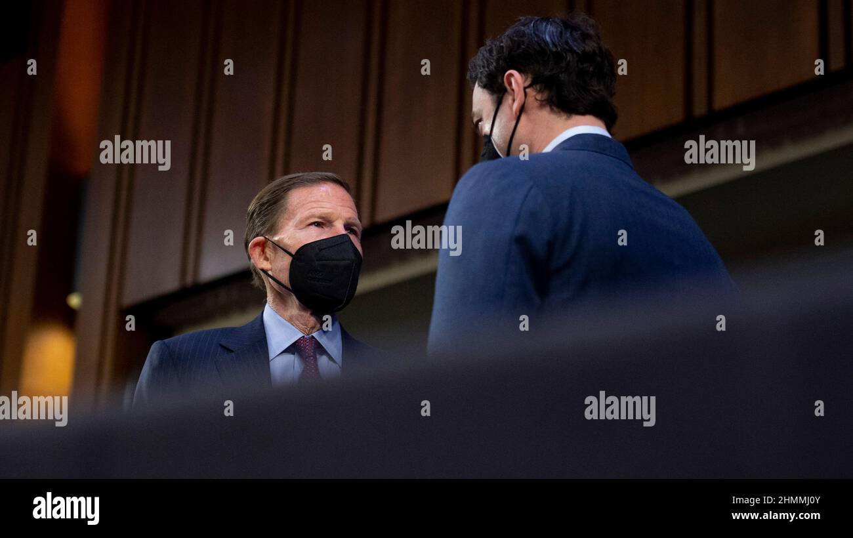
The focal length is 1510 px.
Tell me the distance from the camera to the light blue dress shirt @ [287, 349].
8.5 feet
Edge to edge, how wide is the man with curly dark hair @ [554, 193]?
1.4 feet
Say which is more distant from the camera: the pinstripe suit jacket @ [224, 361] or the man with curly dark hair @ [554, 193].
the pinstripe suit jacket
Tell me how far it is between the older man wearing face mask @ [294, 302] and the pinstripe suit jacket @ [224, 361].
0.8 feet
